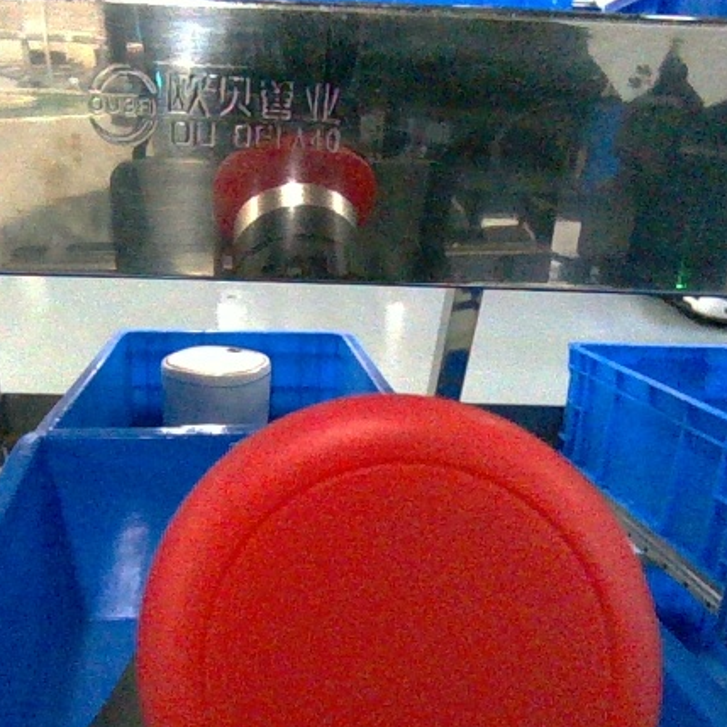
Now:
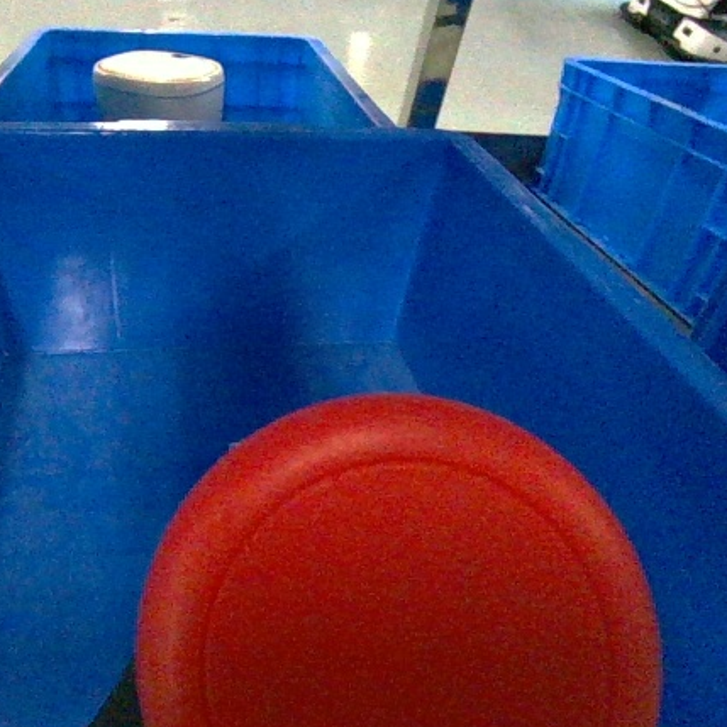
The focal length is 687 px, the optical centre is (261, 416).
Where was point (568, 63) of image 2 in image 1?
[572, 347]
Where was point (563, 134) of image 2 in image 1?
[578, 407]
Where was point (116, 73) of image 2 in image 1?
[180, 368]
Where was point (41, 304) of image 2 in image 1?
[105, 574]
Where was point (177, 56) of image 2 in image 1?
[231, 351]
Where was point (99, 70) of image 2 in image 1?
[166, 364]
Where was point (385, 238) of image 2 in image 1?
hidden
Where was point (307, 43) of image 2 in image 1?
[341, 337]
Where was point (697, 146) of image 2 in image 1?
[695, 425]
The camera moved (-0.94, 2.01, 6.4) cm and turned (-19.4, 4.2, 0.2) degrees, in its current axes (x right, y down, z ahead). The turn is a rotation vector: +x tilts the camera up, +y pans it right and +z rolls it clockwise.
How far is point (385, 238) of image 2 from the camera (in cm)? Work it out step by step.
Same point in image 1: hidden, so can't triangulate
Depth ≈ 50.4 cm
